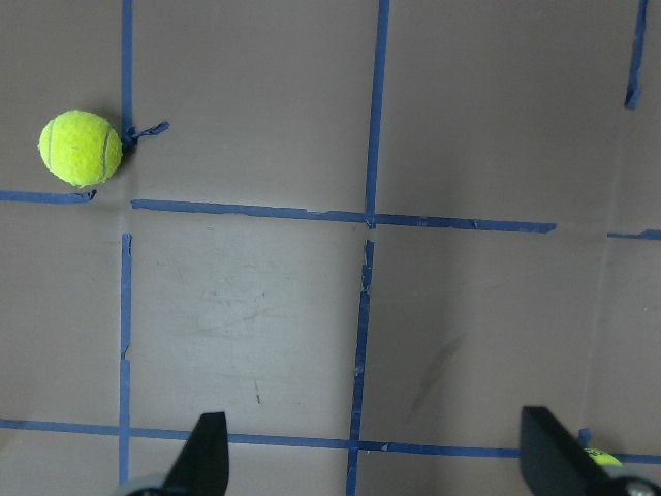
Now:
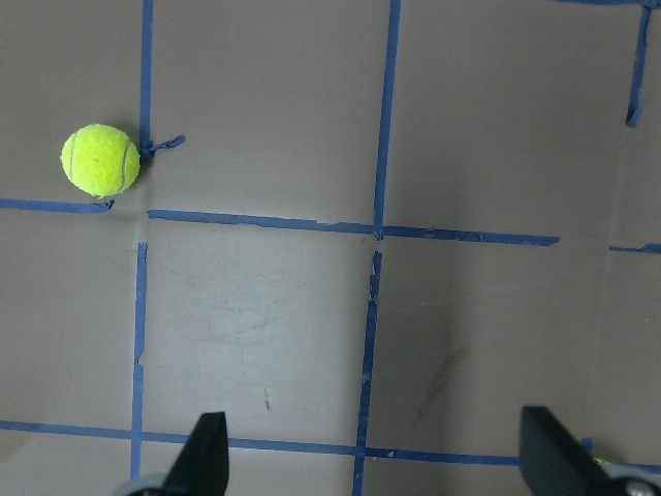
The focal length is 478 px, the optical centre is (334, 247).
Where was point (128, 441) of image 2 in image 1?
[116, 438]
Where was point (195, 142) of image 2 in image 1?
[179, 128]
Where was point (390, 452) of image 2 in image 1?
[385, 445]
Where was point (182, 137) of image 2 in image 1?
[165, 124]
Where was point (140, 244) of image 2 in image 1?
[124, 235]
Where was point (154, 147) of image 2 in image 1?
[137, 134]
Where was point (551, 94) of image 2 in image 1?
[547, 76]
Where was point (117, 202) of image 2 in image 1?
[99, 191]
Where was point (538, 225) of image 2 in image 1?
[534, 212]
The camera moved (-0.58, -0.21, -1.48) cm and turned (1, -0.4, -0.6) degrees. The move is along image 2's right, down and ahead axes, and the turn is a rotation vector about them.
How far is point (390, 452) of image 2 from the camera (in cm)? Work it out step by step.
Same point in image 1: (385, 445)
Lens distortion: small
With the camera's turn undone = (385, 445) rotated by (-1, 0.4, 0.6) degrees = (387, 456)
Disparity in y = 456 - 452 = 4 px, too small to triangulate
Estimated depth ≈ 51.8 cm
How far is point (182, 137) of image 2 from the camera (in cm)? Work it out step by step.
Same point in image 1: (165, 124)
Lens distortion: small
With the camera's turn undone = (165, 124) rotated by (-1, 0.4, 0.6) degrees = (171, 131)
Disparity in x = 171 - 182 = -11 px
Pixels from centre = 171 - 334 = -163 px
Depth = (focal length · move right - pixels from centre · move ahead) / disparity = (478 · (-0.58) - (-163) · (-1.48)) / (-11) = (-277.24 - 241.24) / (-11) = -518.48 / (-11) = 47.1 cm
